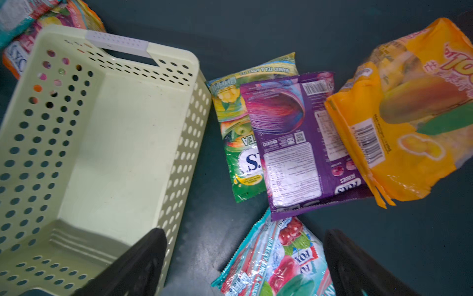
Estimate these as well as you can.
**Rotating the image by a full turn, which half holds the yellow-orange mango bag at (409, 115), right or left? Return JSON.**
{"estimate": "right"}

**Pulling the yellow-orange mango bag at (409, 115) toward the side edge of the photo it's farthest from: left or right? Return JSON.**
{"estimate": "left"}

